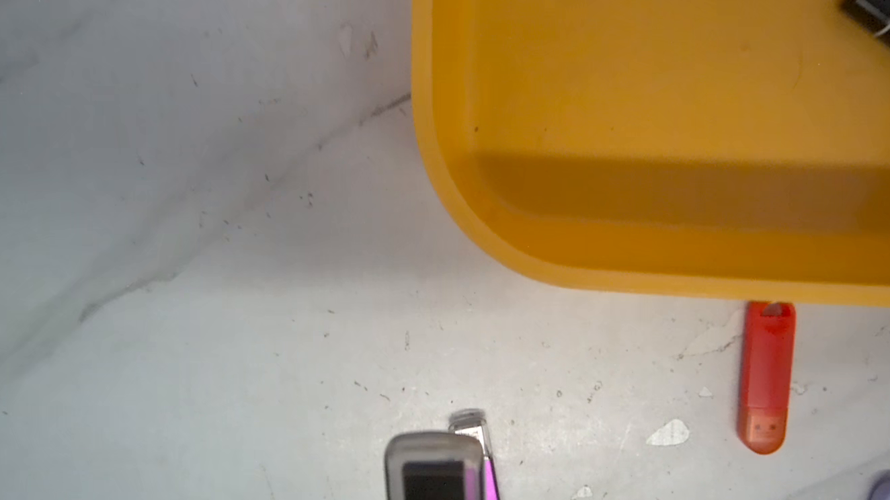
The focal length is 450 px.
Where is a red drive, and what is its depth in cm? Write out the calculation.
Location: (770, 316)
Edge pixels: (740, 376), (791, 379)
Size in pixels = √((791 − 740)² + (379 − 376)²) = 51 px
Real size ≈ 2.0 cm
Distance from the camera = focal length × real size ÷ size in pixels = 450 × 2.0 ÷ 51 = 17.6 cm
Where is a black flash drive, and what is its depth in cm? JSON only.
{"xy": [886, 3], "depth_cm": 16.3}
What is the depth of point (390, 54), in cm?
18.2
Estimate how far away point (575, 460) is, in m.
0.203
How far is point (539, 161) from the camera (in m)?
0.182
